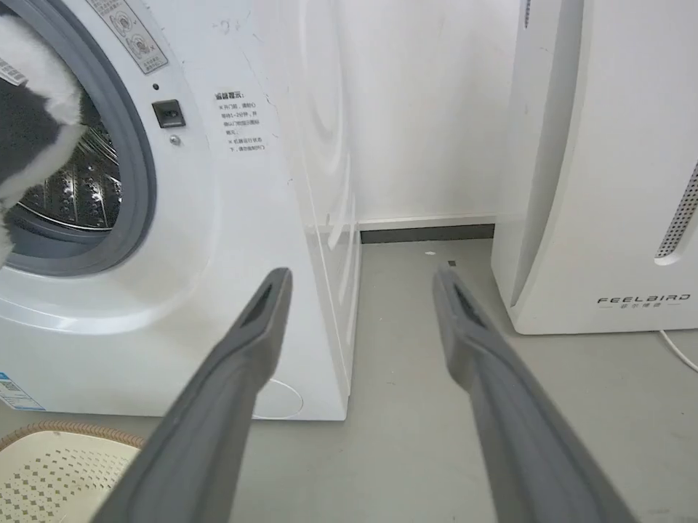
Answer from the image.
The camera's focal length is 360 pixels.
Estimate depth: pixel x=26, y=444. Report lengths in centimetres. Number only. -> 45.3
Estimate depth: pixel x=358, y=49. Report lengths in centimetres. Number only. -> 68.9
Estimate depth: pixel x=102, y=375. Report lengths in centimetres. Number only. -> 52.8
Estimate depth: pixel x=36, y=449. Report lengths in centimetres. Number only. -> 46.2
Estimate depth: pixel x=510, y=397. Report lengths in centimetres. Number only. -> 7.1
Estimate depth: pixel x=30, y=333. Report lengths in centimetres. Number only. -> 47.9
